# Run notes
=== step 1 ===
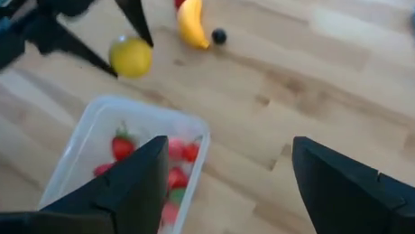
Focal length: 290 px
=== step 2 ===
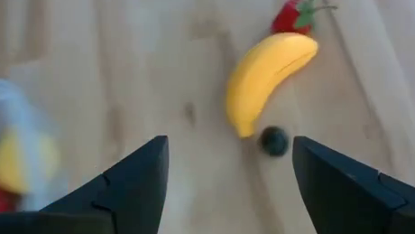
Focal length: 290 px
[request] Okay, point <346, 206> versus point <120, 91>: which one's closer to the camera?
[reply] Point <346, 206>
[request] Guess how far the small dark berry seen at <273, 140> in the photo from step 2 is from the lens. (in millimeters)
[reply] About 222mm
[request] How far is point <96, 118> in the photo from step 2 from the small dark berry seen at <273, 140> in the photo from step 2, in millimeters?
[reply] About 155mm
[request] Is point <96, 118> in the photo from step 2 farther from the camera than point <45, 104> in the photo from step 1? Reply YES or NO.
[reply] NO
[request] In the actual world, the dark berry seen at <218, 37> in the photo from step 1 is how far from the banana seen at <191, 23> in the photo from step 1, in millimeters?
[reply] About 48mm
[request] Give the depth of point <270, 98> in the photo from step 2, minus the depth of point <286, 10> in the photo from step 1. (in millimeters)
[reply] -211mm
